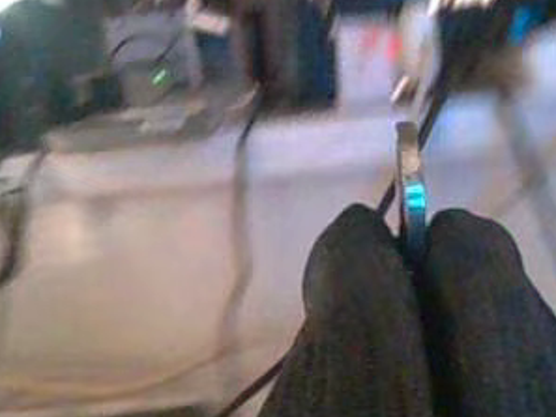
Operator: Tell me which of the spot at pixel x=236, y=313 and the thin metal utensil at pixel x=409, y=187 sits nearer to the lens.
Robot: The thin metal utensil at pixel x=409, y=187
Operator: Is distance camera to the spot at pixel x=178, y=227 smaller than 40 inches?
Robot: Yes
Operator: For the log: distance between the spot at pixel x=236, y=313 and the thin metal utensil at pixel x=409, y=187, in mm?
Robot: About 467 millimeters
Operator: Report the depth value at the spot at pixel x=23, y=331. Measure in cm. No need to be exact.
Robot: About 58 centimeters
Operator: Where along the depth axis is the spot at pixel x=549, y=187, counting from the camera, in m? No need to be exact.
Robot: About 0.52 meters
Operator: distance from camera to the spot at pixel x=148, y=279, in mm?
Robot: About 559 millimeters
